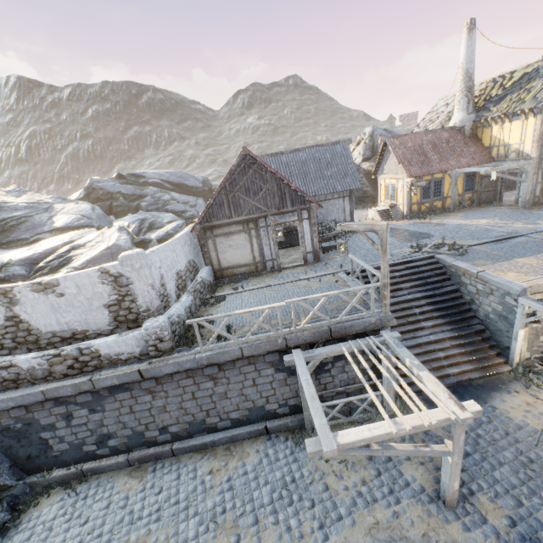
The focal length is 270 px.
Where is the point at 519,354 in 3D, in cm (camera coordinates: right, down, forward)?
(882, 294, 965)

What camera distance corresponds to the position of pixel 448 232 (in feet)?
50.9

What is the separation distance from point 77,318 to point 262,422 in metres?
7.01

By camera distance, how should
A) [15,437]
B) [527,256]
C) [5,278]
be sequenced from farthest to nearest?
[5,278] > [527,256] > [15,437]

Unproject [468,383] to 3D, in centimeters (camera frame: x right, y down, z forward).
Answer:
(706, 402, 971)

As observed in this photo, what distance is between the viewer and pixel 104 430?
8734mm

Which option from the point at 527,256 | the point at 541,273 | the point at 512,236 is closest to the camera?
the point at 541,273

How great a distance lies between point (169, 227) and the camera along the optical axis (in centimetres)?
2109

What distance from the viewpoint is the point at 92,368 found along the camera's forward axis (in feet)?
27.7

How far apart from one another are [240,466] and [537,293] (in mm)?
11142

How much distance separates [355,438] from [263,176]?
10.6 m

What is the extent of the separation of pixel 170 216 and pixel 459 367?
2214 cm

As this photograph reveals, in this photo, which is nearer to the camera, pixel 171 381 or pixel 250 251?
pixel 171 381

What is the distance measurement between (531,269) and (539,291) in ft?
4.52

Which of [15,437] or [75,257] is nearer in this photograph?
[15,437]

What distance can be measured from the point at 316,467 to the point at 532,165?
21167mm

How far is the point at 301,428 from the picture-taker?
360 inches

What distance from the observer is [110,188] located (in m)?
26.6

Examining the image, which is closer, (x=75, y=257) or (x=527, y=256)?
(x=527, y=256)

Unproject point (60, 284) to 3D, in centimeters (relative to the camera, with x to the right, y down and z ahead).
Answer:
(-655, 41, 844)

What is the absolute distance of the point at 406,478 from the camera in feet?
23.8

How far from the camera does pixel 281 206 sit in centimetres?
1297

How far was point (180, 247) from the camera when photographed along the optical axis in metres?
11.6
